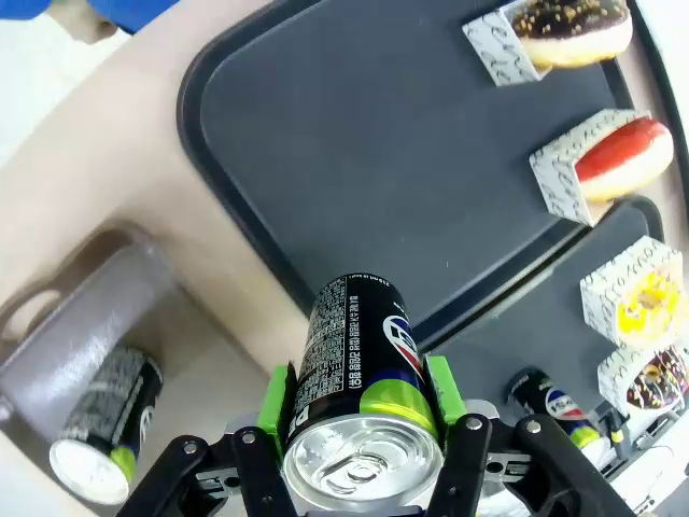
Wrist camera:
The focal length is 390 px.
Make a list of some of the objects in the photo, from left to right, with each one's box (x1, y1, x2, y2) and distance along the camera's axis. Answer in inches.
dark gray tray: [178, 0, 630, 343], 10.0 in
dark gray tray: [433, 198, 663, 423], 13.2 in
white patterned paper holder: [463, 0, 550, 86], 8.4 in
chocolate donut with nuts: [511, 0, 633, 68], 7.1 in
white patterned paper holder: [530, 109, 650, 226], 9.8 in
white patterned paper holder: [580, 236, 683, 349], 11.9 in
yellow topped donut: [618, 273, 681, 348], 10.8 in
chocolate sprinkle donut: [627, 346, 688, 409], 12.3 in

